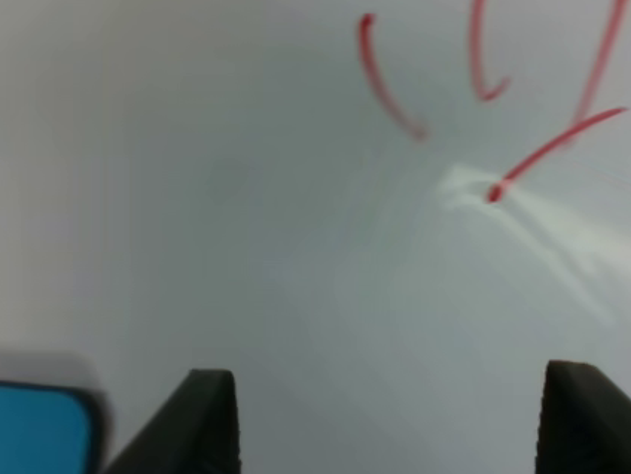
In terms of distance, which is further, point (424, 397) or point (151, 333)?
point (151, 333)

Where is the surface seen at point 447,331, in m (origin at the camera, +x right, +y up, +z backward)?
(0.037, -0.026, -0.252)

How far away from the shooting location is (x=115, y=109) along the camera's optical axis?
285 mm

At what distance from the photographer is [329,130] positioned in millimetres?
269

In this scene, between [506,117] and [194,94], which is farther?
[194,94]

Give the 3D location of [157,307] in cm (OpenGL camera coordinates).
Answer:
(-4.7, -2.1, -27.2)

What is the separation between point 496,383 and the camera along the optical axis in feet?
0.810

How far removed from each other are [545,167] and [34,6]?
0.169m

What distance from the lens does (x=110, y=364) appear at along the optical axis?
273mm

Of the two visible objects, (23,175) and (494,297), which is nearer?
(494,297)

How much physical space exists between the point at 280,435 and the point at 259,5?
0.129 m

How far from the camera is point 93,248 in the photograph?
0.280 metres

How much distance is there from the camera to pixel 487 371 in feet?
0.814

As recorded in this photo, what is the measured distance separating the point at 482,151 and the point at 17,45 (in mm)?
153

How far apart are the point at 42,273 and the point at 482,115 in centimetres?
14.1

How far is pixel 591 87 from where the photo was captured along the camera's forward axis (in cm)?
25.3

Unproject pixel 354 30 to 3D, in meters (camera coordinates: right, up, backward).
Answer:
(0.012, 0.062, -0.271)

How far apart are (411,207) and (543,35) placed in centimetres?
6.3

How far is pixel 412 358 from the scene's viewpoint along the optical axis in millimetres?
253

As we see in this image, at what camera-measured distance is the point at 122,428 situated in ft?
0.882
